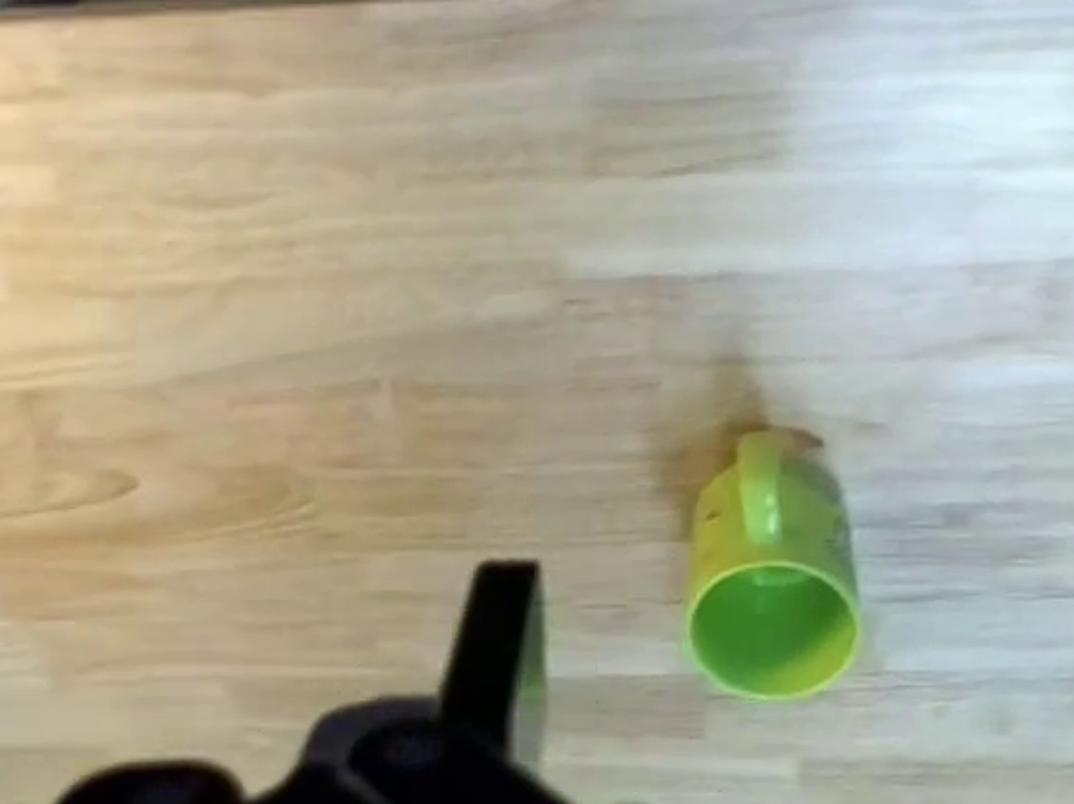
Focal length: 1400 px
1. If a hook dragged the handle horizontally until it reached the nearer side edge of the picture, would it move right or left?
Right
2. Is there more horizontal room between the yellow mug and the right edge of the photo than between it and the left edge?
No
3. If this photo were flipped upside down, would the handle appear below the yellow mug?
Yes
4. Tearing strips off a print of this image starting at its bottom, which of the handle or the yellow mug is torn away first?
The yellow mug
